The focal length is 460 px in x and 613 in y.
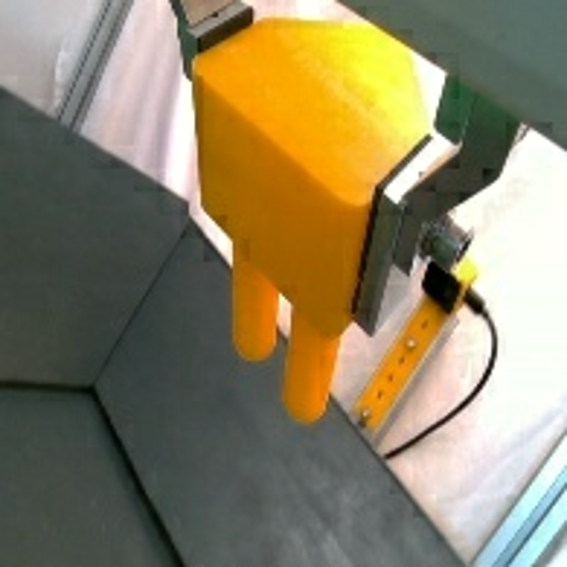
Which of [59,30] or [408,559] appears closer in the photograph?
[408,559]

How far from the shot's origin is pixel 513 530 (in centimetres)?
44.9

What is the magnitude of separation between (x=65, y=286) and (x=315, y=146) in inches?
16.25

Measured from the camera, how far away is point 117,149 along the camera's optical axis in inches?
34.25

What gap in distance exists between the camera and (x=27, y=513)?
333mm

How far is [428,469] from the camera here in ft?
1.733

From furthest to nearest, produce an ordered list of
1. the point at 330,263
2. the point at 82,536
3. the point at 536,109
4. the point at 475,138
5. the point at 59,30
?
1. the point at 59,30
2. the point at 82,536
3. the point at 330,263
4. the point at 475,138
5. the point at 536,109

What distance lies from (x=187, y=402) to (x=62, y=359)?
0.431 feet

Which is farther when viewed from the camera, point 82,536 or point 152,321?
point 152,321

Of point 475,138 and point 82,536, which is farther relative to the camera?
point 82,536

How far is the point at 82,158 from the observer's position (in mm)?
488

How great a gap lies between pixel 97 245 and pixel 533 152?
1.631 feet

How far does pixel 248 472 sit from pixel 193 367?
0.114 meters

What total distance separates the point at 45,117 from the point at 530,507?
1.859 feet

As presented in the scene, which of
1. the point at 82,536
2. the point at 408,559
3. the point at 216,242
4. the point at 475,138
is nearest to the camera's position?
the point at 475,138

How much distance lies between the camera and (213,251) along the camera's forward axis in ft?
1.989

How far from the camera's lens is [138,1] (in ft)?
2.996

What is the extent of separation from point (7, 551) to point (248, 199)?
294 millimetres

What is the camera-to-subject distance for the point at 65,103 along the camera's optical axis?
0.927 meters

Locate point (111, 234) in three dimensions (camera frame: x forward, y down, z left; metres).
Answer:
(0.515, -0.042, 0.196)

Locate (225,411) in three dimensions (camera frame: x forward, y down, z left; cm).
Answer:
(47.8, 10.2, 6.2)

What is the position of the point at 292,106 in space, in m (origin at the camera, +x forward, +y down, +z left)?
(0.127, -0.036, -0.002)

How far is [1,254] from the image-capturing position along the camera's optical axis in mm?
404
